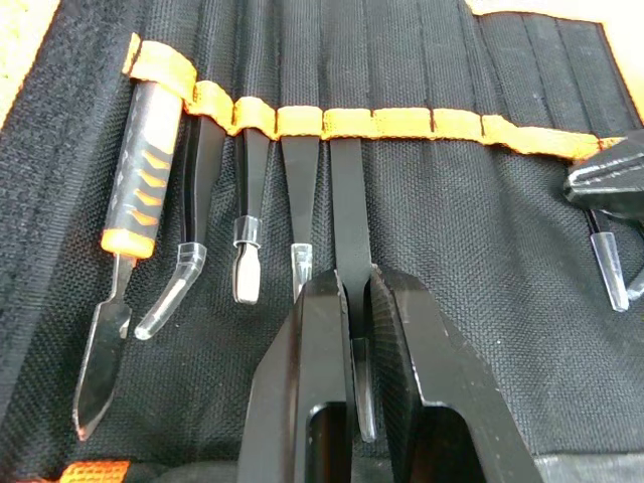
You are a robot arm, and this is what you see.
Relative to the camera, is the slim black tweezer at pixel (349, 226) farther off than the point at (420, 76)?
No.
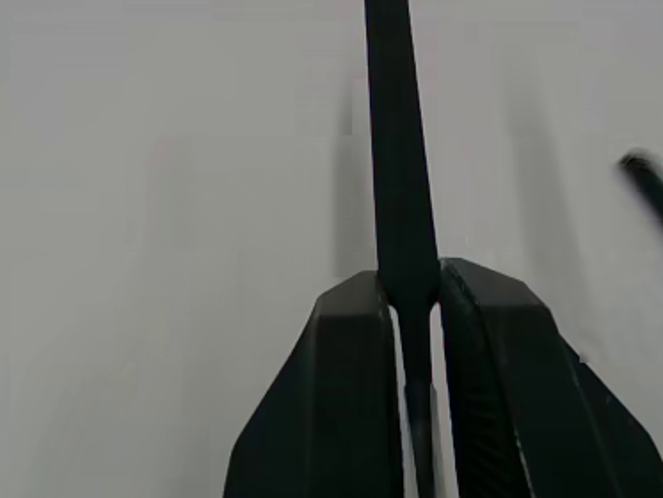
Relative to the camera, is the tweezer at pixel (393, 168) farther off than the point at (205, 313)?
No.
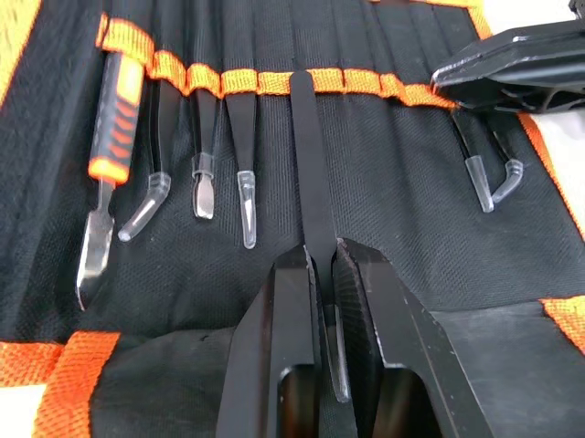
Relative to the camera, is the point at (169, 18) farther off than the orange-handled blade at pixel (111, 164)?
Yes.
